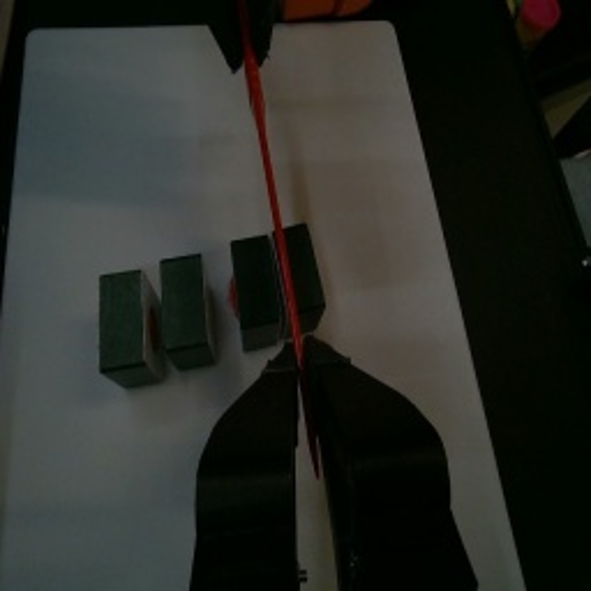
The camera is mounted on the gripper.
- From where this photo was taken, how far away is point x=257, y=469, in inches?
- Around 2.8 inches
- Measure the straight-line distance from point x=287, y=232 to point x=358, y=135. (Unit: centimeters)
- Around 9.4 centimeters
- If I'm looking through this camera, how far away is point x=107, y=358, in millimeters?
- Around 152 millimeters
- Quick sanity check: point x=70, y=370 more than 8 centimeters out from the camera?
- Yep
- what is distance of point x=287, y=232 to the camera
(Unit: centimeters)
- Around 17.7 centimeters
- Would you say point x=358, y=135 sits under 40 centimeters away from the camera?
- Yep
